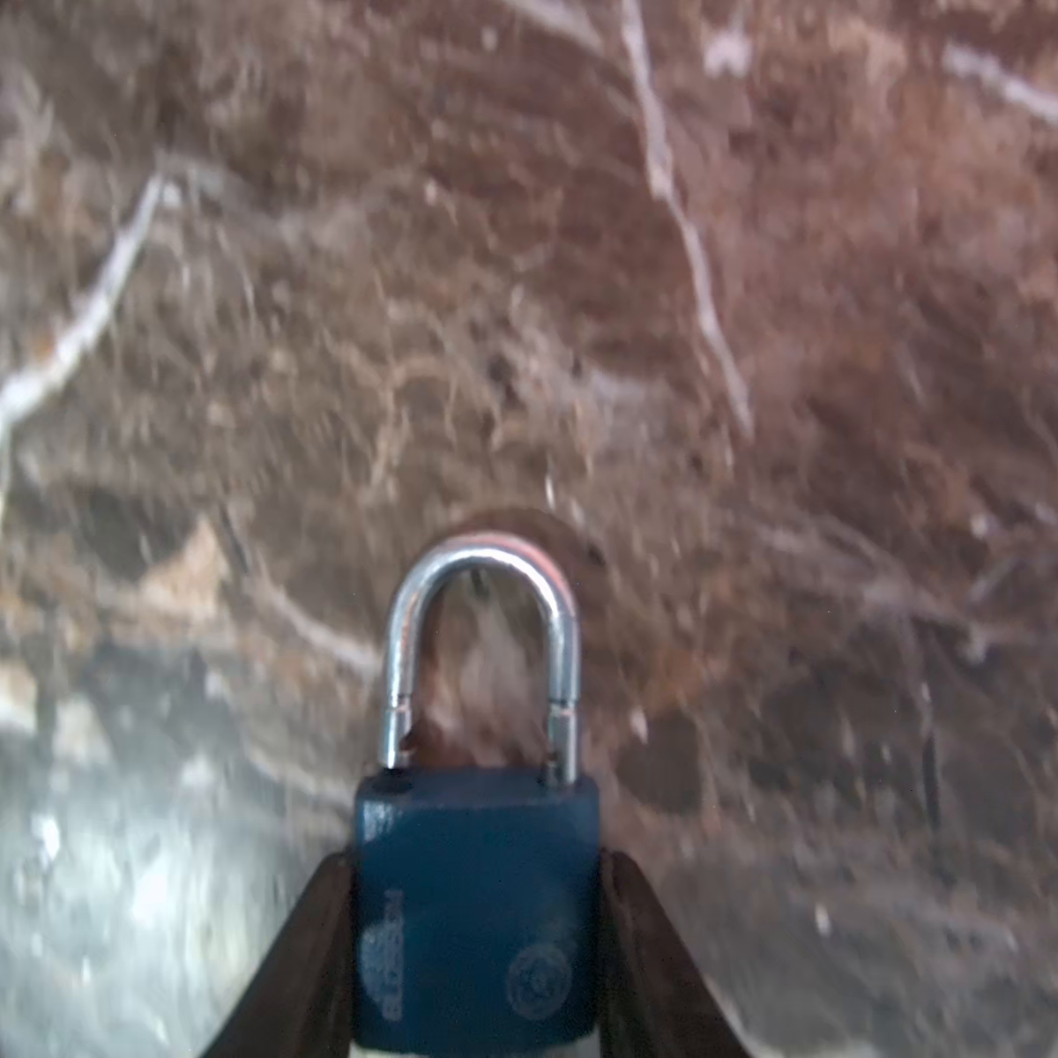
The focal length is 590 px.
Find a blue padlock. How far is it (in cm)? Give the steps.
Pixel: (479, 843)
Edge pixels: (357, 793), (597, 794)
Span in the image = √((597 − 357)² + (794 − 793)²) = 240 px
Real span ≈ 3.6 cm
Distance = focal length × real span / span in the image = 590 × 3.6 / 240 = 8.8 cm
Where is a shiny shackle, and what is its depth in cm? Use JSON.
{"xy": [508, 553], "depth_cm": 9.6}
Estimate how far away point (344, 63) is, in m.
0.100
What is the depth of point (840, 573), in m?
0.105
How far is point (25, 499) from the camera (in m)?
0.096
